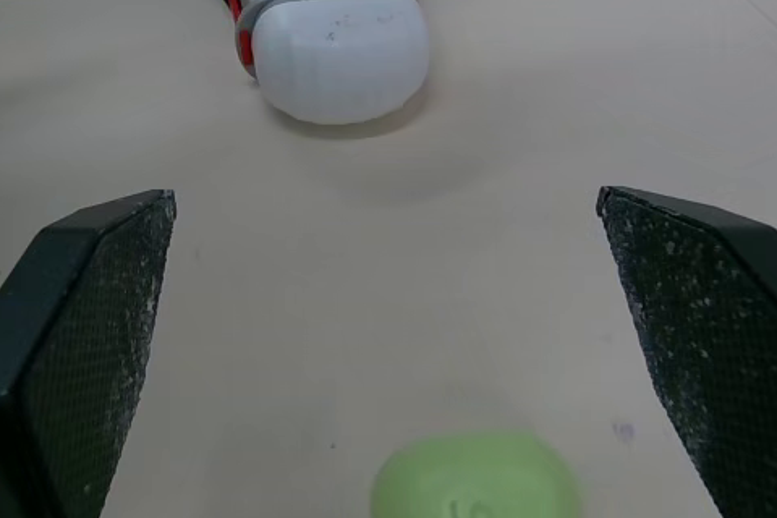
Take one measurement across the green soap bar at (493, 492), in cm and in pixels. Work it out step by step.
Physical size ~ 4.9 cm
Endpoints: (373, 492), (575, 492)
Apparent size = 575 - 373 = 202 px
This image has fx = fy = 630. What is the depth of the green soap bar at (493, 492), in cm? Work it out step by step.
Depth = focal length * physical size / apparent size = 630 * 4.9 / 202 = 15.3 cm
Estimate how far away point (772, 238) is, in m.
0.072
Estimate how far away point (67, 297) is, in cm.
6.4
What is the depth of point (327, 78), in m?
0.237
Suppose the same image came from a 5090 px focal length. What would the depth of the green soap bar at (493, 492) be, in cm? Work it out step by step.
Depth = focal length * physical size / apparent size = 5090 * 4.9 / 202 = 123.5 cm
